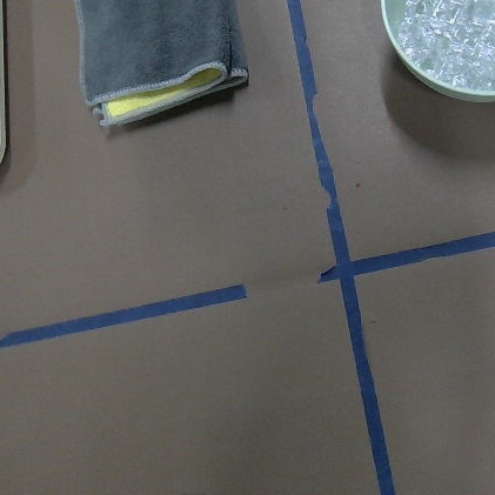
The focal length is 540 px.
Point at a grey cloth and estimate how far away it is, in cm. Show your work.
Pixel: (156, 15)
Edge pixels: (81, 53), (236, 14)
Apparent size = sqrt((236 - 81)^2 + (53 - 14)^2) = 160 px
Physical size: about 12.4 cm
Distance from the camera = focal length * physical size / apparent size = 540 * 12.4 / 160 = 41.9 cm
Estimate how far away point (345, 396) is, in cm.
36.3
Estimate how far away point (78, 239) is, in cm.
40.8
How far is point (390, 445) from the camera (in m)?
0.354
